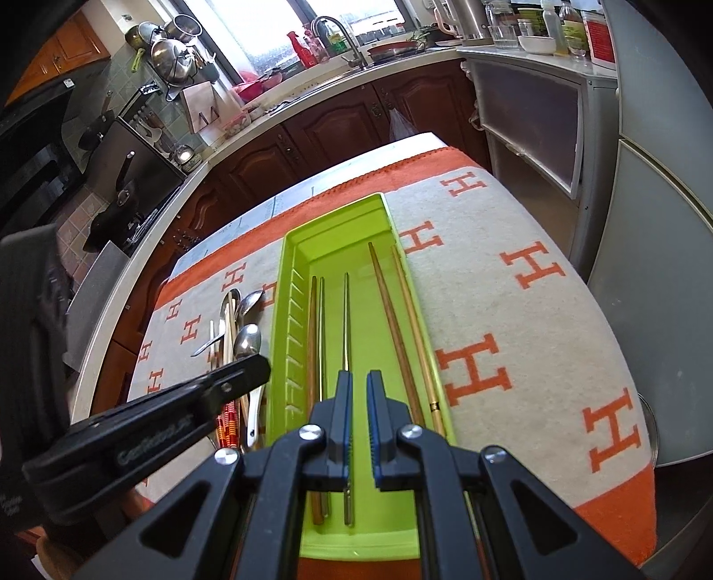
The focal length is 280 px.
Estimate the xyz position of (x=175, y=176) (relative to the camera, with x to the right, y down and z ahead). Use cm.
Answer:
(-72.5, -52.5, 81.6)

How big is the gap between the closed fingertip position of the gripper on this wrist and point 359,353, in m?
0.094

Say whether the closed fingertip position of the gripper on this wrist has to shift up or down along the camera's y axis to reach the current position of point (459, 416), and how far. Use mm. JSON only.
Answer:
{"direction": "down", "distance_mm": 36}

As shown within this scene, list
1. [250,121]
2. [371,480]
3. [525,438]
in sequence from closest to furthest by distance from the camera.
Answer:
[525,438]
[371,480]
[250,121]

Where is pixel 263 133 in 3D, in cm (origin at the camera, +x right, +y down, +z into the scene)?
(-35.9, -66.1, 83.8)

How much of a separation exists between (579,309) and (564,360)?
47 mm

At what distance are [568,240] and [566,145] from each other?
28.3 centimetres

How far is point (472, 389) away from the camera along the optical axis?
0.170 m

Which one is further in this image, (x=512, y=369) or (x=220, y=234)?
(x=220, y=234)

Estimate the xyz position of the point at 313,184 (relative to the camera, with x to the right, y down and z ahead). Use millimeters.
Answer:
(-82, -227, 466)

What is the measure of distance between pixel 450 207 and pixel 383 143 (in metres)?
0.828

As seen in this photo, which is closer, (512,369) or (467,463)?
(467,463)

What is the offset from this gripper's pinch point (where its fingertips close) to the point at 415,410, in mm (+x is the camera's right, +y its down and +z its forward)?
(38, 33, 46)

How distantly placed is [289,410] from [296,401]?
0.012m

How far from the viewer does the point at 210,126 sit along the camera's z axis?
3.194 feet

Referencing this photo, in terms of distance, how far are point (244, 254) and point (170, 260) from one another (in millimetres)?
446

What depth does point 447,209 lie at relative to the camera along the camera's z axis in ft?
0.920

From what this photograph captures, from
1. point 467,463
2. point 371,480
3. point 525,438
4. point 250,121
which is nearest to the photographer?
point 467,463

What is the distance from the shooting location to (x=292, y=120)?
2.676 feet

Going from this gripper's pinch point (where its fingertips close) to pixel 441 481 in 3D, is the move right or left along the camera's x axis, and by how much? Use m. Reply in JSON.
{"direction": "right", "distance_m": 0.020}

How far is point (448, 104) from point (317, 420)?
3.713 ft

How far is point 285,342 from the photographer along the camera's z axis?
21.9cm

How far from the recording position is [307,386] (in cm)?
21.8

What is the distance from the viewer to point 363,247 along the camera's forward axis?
0.294 m

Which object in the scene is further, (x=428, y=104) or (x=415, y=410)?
(x=428, y=104)

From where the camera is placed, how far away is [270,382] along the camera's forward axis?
0.185 m

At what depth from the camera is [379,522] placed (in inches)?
5.55
